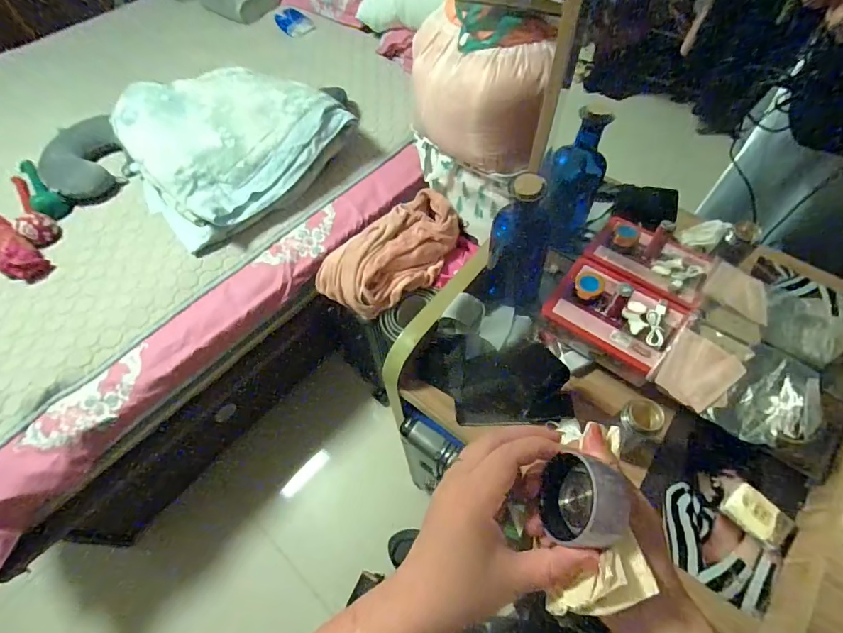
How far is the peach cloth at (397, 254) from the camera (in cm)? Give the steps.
Edge pixels: (323, 296), (451, 205)
Real size ≈ 37.4 cm
Apparent size = √((451 - 323)² + (296 - 205)²) = 157 px
Focal length ≈ 430 px
Depth = focal length · real size / apparent size = 430 · 37.4 / 157 = 102.4 cm
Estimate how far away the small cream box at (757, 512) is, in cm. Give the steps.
Edge pixels: (729, 492), (786, 540)
Real size ≈ 10.8 cm
Apparent size = √((786 - 729)² + (540 - 492)²) = 75 px
Depth = focal length · real size / apparent size = 430 · 10.8 / 75 = 61.9 cm
